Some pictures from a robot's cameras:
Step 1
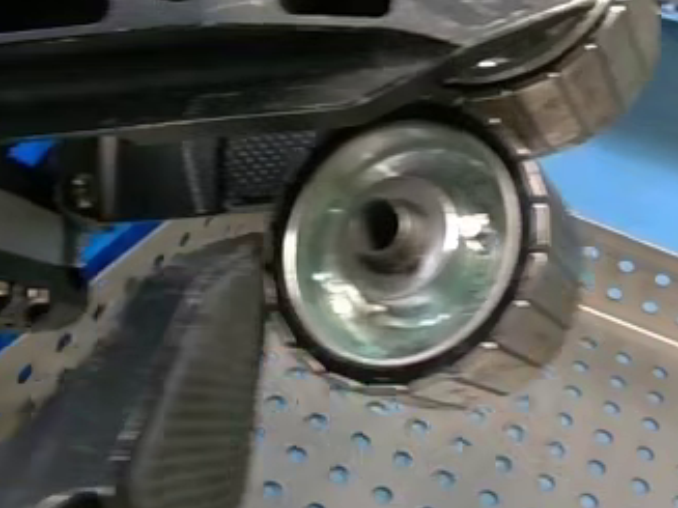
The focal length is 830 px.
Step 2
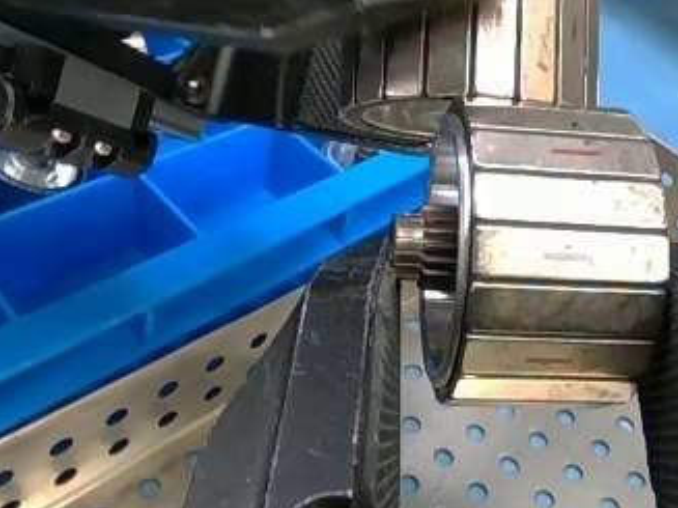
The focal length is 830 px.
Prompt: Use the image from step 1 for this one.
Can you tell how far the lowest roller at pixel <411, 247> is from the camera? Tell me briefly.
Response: The depth is 10.1 centimeters.

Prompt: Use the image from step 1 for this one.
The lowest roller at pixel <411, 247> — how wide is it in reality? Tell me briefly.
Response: Somewhere near 3.8 centimeters.

